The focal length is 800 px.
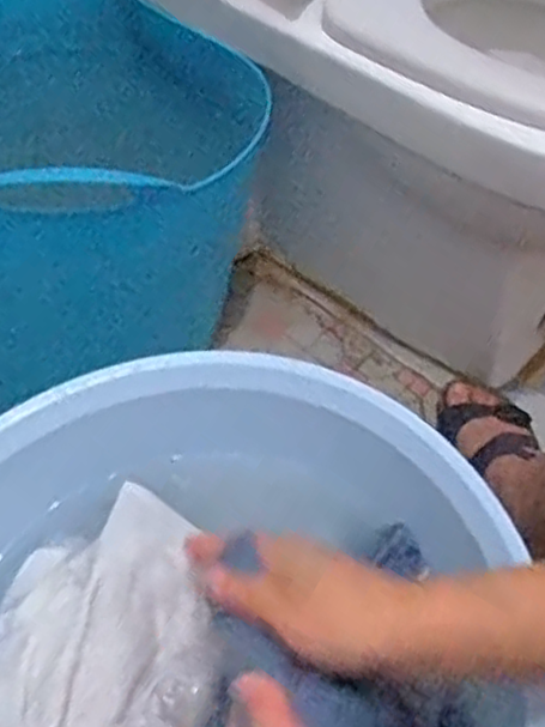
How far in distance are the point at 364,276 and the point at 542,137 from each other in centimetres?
36.6

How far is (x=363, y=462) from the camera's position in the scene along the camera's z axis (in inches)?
22.79

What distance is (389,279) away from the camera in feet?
3.032

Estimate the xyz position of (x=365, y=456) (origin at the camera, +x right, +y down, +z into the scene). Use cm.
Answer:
(6.6, 6.1, 57.6)

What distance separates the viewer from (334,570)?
17.25 inches

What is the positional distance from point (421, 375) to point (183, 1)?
1.647ft

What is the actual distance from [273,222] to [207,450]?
412 millimetres

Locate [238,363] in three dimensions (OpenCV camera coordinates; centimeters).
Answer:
(-2.2, -0.3, 58.1)

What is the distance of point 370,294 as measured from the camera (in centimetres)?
95.9

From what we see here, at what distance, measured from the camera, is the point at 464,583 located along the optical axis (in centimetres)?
40.1

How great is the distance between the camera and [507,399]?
2.992 ft

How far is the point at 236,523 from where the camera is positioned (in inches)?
24.98

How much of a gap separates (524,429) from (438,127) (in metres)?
0.370

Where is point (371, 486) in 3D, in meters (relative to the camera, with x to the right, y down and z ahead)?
(0.071, 0.082, 0.584)

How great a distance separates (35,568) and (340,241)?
19.02 inches

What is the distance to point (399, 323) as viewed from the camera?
0.967 meters

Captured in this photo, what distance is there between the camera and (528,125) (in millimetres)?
607

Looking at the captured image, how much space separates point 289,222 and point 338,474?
42.0cm
